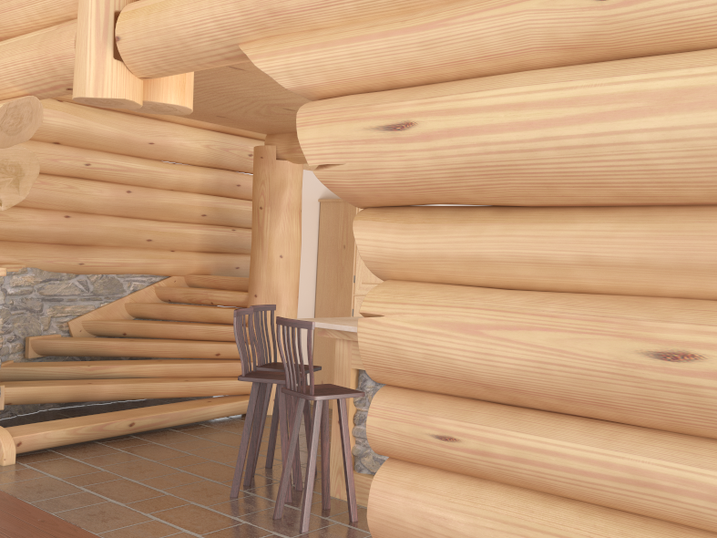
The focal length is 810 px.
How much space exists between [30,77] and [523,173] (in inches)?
155

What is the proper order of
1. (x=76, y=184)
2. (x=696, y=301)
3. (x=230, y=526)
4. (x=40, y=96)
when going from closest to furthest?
(x=696, y=301) → (x=230, y=526) → (x=40, y=96) → (x=76, y=184)

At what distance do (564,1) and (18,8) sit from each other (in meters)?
4.21

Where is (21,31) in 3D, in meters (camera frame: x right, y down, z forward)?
(-2.39, -1.69, 5.82)

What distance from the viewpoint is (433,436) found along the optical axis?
3191 millimetres

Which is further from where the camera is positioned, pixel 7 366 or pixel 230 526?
pixel 7 366

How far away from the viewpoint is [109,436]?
720cm

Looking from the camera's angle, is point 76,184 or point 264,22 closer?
point 264,22

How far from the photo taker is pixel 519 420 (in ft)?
9.82

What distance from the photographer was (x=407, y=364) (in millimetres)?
3276

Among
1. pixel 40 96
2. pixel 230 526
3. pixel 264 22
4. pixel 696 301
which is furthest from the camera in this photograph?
pixel 40 96

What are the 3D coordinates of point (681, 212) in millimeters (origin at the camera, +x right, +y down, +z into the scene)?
(1093, -190, 2714)

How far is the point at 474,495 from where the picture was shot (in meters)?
3.09

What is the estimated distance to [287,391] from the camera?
521 centimetres

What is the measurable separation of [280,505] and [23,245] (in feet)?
14.6

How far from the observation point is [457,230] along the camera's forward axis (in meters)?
3.26

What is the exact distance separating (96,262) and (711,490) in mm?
7360

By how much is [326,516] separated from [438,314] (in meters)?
2.69

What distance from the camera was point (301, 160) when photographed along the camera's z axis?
8652mm

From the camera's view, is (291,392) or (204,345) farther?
(204,345)

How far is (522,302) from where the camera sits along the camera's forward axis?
2.99 metres

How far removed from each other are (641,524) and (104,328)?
23.1 ft

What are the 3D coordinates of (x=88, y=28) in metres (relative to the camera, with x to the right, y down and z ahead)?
(-1.59, -1.42, 4.82)
